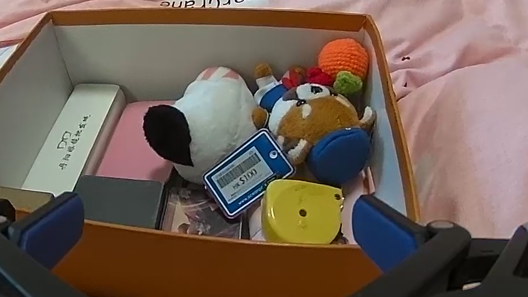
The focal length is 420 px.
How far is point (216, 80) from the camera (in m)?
0.341
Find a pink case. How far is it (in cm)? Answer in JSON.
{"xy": [128, 158], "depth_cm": 35.5}
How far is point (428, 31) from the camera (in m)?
0.460
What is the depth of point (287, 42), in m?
0.356
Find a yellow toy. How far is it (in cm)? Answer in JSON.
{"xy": [299, 211], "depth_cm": 26.0}
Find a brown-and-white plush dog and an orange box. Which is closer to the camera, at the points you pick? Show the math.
Brown-and-white plush dog: at (306, 112), depth: about 28.6 cm
Orange box: at (150, 51), depth: about 38.4 cm
Depths: 28.6 < 38.4
Answer: brown-and-white plush dog
